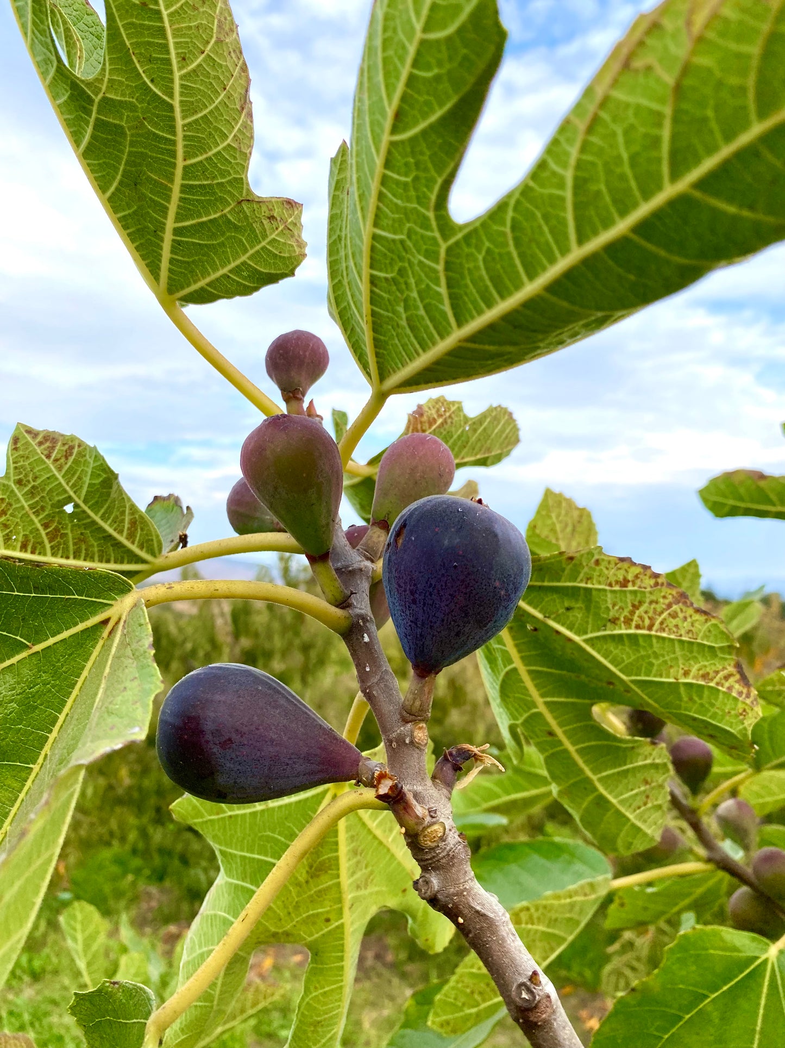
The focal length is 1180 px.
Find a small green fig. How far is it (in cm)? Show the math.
Position in the image: (296, 477)
Edge pixels: (272, 415), (327, 553)
Span in the image = sqrt((327 - 272)**2 + (553 - 415)**2) = 149 px
Actual span ~ 4.3 cm
Depth = focal length * actual span / span in the image = 1180 * 4.3 / 149 = 34.1 cm
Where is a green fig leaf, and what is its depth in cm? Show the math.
Position in the image: (615, 664)
Edge pixels: (570, 553), (657, 838)
Span in the image = sqrt((657 - 570)**2 + (838 - 553)**2) = 298 px
Actual span ~ 11.0 cm
Depth = focal length * actual span / span in the image = 1180 * 11.0 / 298 = 43.6 cm
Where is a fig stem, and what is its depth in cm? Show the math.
Position in the image: (247, 593)
Edge pixels: (138, 591), (347, 612)
Span in the image = sqrt((347 - 138)**2 + (612 - 591)**2) = 210 px
Actual span ~ 6.4 cm
Depth = focal length * actual span / span in the image = 1180 * 6.4 / 210 = 36.0 cm
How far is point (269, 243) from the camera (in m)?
0.413
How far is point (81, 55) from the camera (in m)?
0.406
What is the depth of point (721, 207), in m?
0.271
